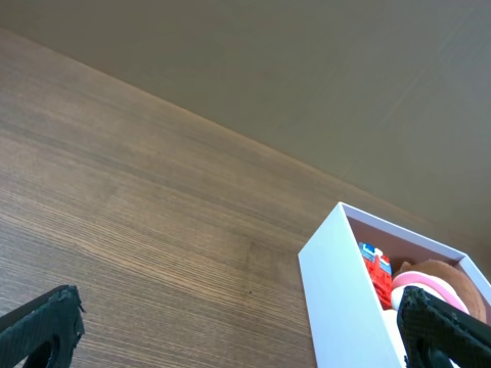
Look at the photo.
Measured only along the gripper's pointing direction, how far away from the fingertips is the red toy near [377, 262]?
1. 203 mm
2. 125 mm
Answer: 1
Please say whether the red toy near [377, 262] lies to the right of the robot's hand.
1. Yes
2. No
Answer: 1
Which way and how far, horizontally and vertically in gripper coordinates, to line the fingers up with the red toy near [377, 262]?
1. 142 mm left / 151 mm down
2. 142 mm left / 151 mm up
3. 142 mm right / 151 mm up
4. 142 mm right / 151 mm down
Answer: 4
